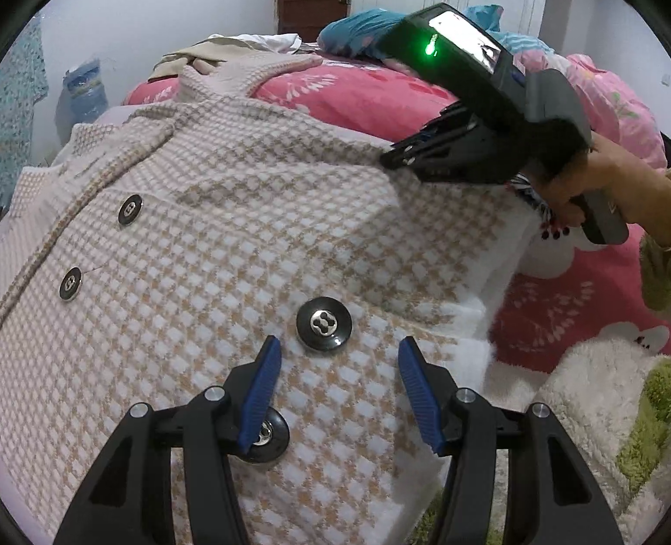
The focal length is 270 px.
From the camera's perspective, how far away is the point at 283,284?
0.442ft

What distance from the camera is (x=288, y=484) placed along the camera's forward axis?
3.15 inches

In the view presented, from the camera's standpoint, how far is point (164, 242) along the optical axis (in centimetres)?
14.4

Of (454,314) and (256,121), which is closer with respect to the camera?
(454,314)

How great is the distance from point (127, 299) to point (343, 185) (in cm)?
16.5

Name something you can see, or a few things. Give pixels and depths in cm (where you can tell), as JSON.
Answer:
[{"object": "beige-and-white houndstooth coat", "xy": [215, 229], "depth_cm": 15.4}, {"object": "teal cloth", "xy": [362, 27]}, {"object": "fluffy white-and-green blanket", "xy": [606, 404]}]

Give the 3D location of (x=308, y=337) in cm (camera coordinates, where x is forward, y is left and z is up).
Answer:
(11.7, 1.2, -2.9)

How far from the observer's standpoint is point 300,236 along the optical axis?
154mm

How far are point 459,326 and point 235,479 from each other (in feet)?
0.417

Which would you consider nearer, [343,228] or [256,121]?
[343,228]

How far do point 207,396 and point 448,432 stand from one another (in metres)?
0.071

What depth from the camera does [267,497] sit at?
76 millimetres

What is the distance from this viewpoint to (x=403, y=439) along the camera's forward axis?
9.6 cm

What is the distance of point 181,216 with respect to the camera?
0.517 ft

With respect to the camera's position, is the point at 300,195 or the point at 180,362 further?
the point at 300,195

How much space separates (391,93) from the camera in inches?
12.33

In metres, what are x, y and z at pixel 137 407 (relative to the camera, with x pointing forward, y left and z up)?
(0.058, 0.061, -0.041)

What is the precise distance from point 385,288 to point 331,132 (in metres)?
0.154
